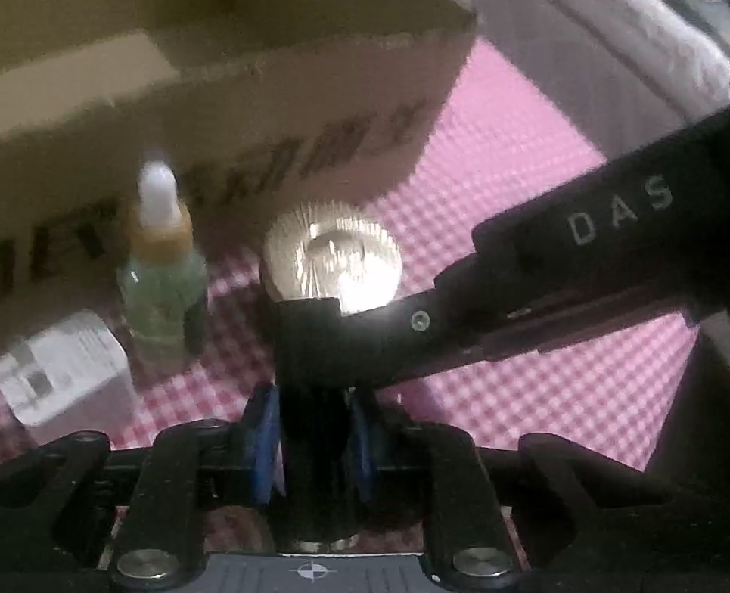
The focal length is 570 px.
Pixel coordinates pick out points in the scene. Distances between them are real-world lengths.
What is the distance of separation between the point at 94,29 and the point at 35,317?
22.9 centimetres

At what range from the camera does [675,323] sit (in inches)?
12.12

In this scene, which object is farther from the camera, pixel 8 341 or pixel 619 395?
pixel 619 395

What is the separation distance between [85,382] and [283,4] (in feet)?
0.911

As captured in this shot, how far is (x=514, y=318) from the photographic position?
108mm

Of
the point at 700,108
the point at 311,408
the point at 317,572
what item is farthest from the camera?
the point at 700,108

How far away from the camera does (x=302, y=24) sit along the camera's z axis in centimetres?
32.4

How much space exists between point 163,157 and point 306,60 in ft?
0.194

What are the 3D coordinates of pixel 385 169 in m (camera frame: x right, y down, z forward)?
(0.011, -0.065, 0.284)

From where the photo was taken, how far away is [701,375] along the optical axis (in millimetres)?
289

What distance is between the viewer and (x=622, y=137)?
2.003 ft

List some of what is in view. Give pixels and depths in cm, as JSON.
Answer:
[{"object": "cloth", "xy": [677, 374], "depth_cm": 28.7}, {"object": "white plug adapter", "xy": [64, 374], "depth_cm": 16.1}, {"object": "green dropper bottle", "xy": [160, 283], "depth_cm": 17.6}, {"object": "open cardboard box", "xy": [26, 18], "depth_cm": 27.4}, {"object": "gold-lidded jar", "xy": [333, 260], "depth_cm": 21.8}]

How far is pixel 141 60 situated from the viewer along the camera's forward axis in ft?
1.059

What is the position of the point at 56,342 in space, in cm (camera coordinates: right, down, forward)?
(-10.0, 1.6, 16.5)

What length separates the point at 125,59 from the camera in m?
0.321

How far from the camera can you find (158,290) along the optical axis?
177mm

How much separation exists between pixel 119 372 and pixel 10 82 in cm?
24.4

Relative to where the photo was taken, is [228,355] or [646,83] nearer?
[228,355]
